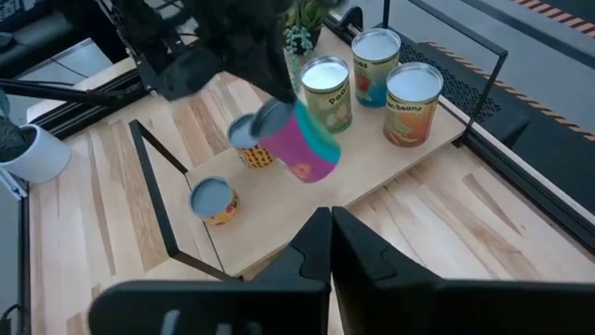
Operator: Measure the width of the pink-labelled can from the image. Answer in cm. No need to be exact. Just the number.
Robot: 6
Operator: How big is the pink-labelled can along its longest side? Answer in cm. No need to be exact. Just the number.
Robot: 10
Operator: Where along the depth axis is the pink-labelled can, counting from the camera? Answer in cm. No need to be exact. Just the number.
Robot: 29
